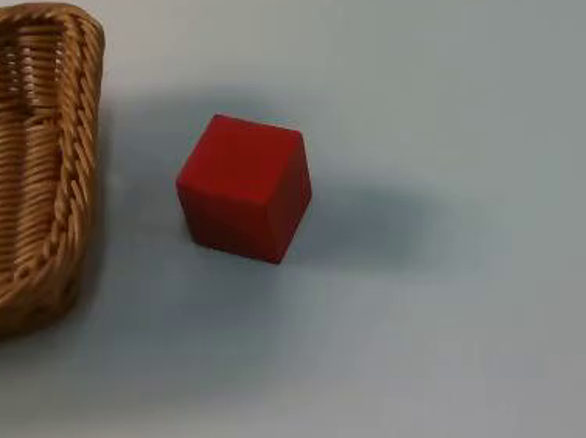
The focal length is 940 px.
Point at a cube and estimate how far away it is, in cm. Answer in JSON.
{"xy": [246, 187], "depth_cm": 45.6}
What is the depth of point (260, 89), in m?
0.576
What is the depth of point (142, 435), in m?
0.430
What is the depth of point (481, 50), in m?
0.584
